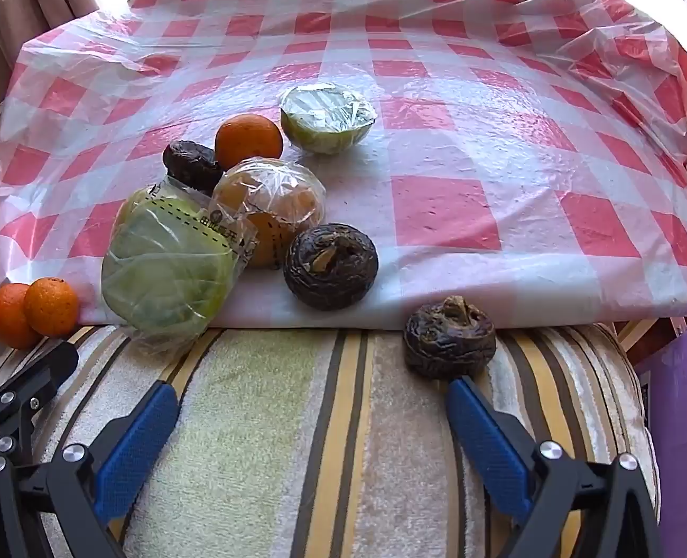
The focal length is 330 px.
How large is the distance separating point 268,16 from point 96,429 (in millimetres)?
592

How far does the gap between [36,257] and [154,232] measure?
0.184 metres

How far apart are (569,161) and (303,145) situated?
0.670 feet

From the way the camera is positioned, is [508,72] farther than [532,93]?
Yes

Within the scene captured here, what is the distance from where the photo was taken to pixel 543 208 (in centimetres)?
17.1

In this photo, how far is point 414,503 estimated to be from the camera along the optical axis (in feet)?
0.248

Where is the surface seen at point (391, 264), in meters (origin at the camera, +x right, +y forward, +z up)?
(0.022, 0.152, 0.007)

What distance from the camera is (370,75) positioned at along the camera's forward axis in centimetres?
28.2

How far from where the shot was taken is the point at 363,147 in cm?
20.7

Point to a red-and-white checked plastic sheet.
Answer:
(446,199)

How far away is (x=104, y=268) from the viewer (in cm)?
11.7

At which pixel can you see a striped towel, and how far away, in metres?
[314,447], 0.088 metres

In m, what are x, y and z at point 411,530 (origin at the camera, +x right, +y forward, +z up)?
(0.021, 0.069, -0.069)

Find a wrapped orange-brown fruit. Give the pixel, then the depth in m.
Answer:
(269, 210), 0.140 m

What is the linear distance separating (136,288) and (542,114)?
349mm

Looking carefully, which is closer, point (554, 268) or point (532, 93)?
point (554, 268)

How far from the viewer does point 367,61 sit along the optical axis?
1.016ft

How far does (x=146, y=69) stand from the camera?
1.134 ft

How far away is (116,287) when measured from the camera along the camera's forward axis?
4.51 inches

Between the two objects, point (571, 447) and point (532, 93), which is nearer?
point (571, 447)

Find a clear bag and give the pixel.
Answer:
[169, 273]

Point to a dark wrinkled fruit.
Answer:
(450, 339)
